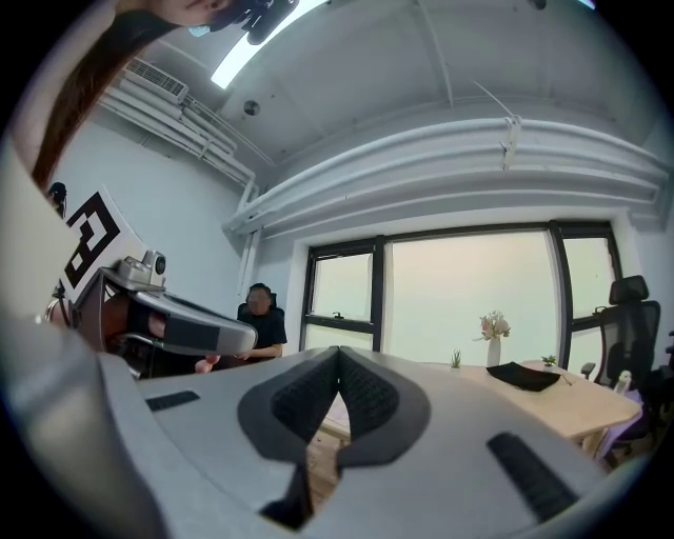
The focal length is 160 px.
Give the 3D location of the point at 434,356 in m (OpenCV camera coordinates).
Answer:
(0.801, 0.754, 1.145)

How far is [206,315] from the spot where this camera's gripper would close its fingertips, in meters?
0.10

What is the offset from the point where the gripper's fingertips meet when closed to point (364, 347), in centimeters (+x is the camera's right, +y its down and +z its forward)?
(24.5, 72.9, 134.9)

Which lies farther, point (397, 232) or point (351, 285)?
point (351, 285)

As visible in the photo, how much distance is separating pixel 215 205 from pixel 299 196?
1.52m

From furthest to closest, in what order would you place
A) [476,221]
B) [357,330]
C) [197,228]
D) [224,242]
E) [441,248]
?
[224,242]
[197,228]
[357,330]
[441,248]
[476,221]

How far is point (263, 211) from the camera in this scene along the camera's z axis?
1.75 m

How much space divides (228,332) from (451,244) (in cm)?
162.2

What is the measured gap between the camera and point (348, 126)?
66.56 inches

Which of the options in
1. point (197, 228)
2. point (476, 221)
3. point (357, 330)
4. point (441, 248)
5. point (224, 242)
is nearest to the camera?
point (476, 221)

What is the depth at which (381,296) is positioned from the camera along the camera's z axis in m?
1.42

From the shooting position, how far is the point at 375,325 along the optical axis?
1.39m

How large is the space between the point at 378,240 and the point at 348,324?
91.9 centimetres

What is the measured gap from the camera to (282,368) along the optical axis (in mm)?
68

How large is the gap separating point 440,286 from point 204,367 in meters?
1.53

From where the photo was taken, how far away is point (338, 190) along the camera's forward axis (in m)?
1.24

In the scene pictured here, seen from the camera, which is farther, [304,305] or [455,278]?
[304,305]

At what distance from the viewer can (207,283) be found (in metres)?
1.77

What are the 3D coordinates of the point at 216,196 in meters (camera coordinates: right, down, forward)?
(-1.824, -1.059, 1.871)

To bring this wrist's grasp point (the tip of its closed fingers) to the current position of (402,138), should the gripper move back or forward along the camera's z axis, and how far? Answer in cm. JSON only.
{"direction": "forward", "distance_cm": 64.8}

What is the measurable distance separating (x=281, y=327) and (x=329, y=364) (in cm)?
142.5

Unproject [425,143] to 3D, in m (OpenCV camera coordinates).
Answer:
(0.515, -0.753, 0.746)

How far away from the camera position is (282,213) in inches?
64.54

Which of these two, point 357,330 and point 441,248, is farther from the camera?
point 357,330

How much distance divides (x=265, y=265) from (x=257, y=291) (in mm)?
838

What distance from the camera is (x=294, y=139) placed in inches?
74.62

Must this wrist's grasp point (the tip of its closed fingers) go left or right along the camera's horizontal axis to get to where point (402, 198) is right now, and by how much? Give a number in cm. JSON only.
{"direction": "right", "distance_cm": 54.4}
